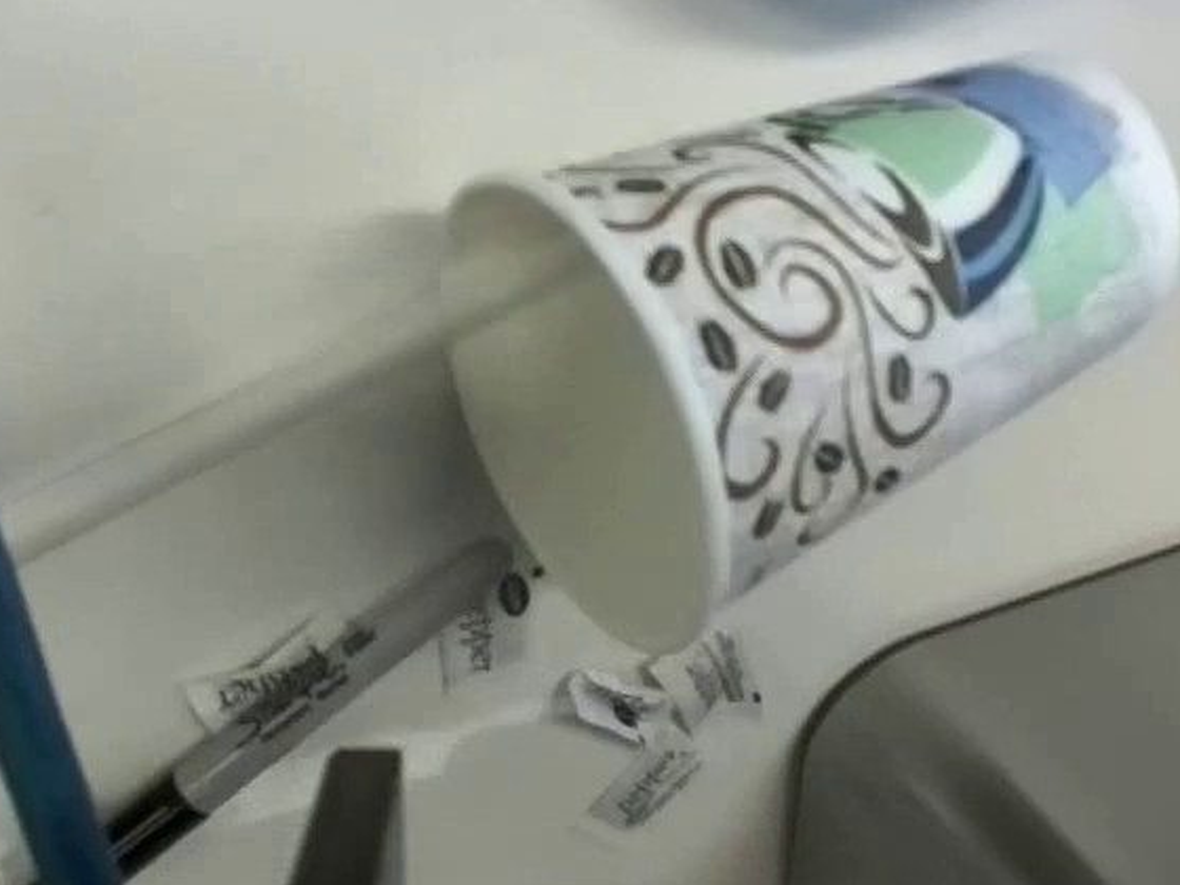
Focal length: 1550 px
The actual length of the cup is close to 0.130 m.
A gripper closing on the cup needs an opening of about 0.065 m.
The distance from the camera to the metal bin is 0.380 m.
